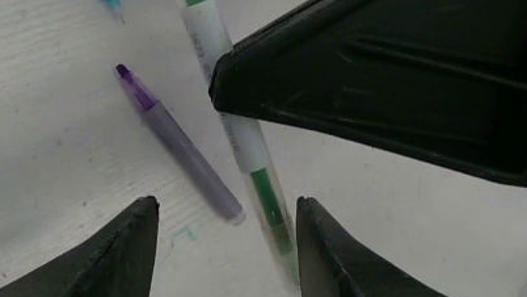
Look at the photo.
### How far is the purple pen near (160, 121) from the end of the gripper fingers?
116 millimeters

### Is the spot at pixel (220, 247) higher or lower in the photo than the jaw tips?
lower

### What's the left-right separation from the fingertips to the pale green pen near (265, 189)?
10 millimeters right

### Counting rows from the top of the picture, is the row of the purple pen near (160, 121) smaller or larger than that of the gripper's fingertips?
smaller

